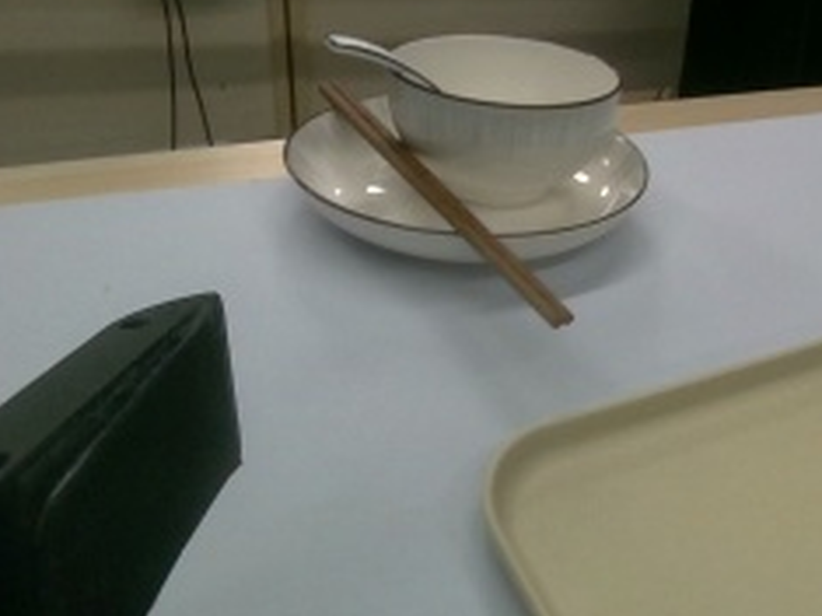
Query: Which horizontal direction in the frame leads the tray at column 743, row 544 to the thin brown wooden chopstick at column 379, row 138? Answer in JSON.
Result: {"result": "left"}
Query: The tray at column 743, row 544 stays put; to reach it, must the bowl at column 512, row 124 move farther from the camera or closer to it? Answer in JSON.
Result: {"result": "closer"}
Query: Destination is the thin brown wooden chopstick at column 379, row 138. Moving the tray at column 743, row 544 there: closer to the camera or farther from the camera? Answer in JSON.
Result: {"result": "farther"}
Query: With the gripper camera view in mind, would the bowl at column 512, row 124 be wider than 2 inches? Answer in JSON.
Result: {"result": true}
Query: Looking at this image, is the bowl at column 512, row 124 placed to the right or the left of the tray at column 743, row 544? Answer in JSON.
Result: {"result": "left"}
